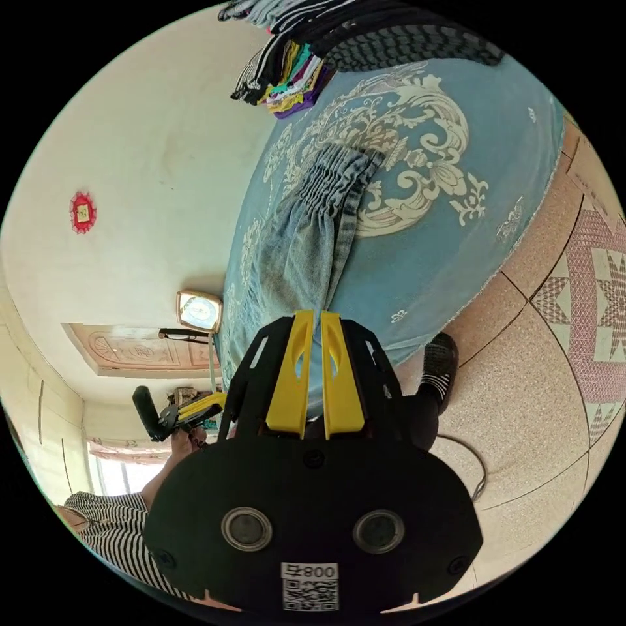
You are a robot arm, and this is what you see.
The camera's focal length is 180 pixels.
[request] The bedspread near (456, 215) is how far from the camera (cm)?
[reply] 13.2 cm
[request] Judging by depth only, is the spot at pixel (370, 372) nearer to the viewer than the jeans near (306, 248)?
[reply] yes
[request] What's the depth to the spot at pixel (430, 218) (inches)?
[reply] 5.5 in
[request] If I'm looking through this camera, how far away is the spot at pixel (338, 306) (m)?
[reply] 0.229 m
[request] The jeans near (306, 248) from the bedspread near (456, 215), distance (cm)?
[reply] 16.9 cm
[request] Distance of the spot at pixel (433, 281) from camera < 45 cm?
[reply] yes
